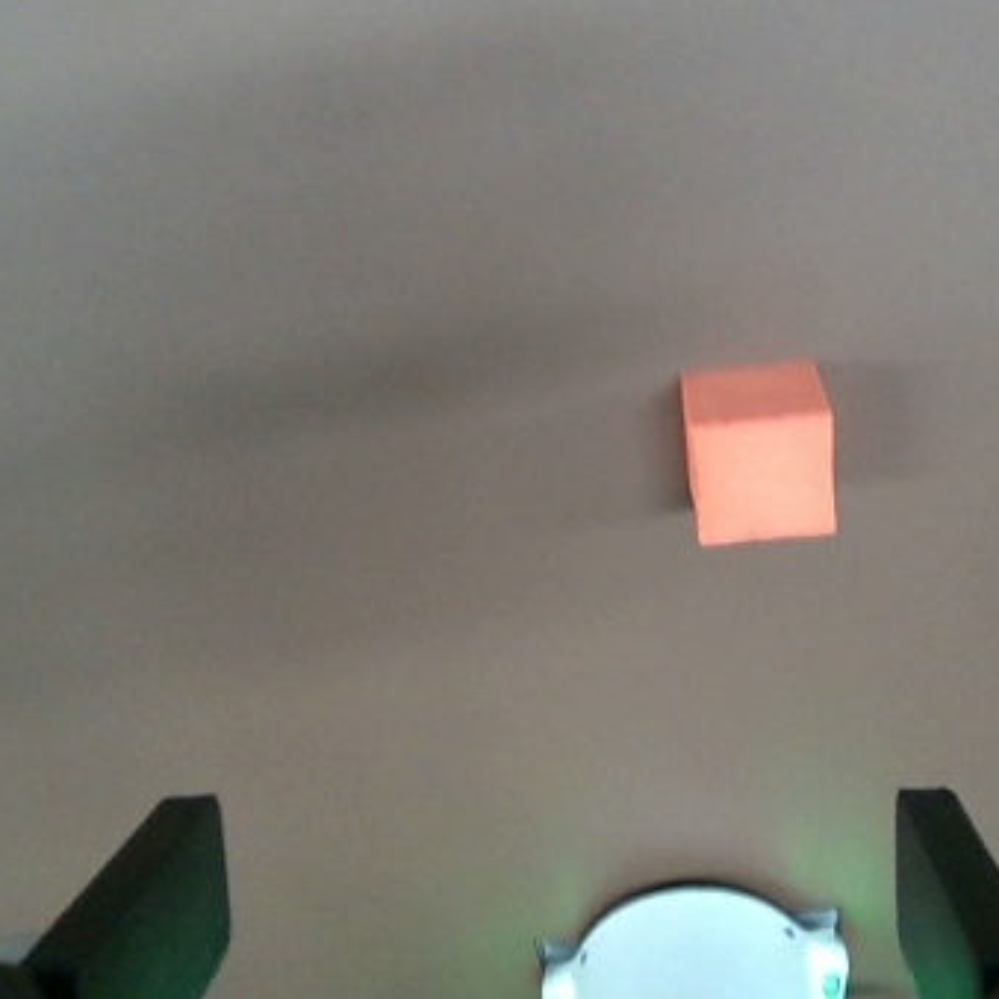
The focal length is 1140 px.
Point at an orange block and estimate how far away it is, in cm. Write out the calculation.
Location: (752, 452)
Opposite edges: (753, 369), (769, 540)
Apparent span = sqrt((769 - 753)^2 + (540 - 369)^2) = 172 px
Physical span ≈ 7.9 cm
Depth = focal length * physical span / apparent span = 1140 * 7.9 / 172 = 52.4 cm
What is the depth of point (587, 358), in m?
0.54
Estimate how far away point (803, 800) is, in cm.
66.2
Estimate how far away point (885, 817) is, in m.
0.67
